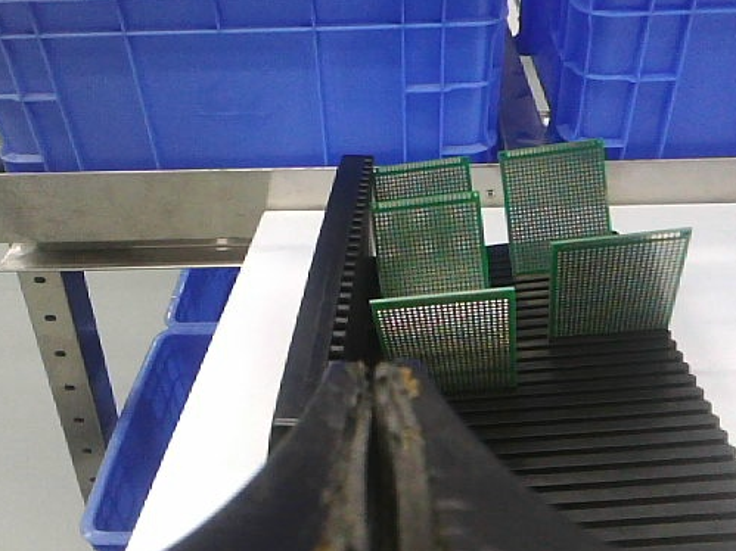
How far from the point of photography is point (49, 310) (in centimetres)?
82.2

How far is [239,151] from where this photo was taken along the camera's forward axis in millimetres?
588

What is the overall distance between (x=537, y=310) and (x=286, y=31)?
0.275 m

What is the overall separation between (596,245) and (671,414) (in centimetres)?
8.1

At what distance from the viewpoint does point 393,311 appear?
1.012 feet

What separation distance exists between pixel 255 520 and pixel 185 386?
3.357ft

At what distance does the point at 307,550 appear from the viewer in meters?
0.065

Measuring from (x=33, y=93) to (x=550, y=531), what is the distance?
58.7 cm

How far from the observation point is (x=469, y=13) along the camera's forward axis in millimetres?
507

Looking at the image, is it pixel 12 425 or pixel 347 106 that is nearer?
pixel 347 106

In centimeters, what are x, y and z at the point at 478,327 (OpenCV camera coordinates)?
(4.9, 2.3, 31.9)

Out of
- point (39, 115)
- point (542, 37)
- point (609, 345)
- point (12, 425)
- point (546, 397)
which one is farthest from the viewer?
point (12, 425)

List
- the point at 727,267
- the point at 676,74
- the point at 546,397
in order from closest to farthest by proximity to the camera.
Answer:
the point at 546,397
the point at 727,267
the point at 676,74

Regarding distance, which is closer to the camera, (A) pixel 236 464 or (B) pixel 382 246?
(A) pixel 236 464

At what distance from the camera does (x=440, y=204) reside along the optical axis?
39.1 cm

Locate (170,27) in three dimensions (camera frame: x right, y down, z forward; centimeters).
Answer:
(-14.4, -18.1, 52.1)

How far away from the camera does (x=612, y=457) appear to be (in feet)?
1.002

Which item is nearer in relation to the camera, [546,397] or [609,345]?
[546,397]

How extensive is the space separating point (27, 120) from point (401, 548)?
578 mm

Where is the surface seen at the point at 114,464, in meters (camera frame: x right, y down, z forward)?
(-0.288, 0.214, 0.837)

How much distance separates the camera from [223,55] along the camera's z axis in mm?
535

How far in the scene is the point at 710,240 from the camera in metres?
0.527

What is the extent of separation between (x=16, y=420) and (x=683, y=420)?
1.511 meters
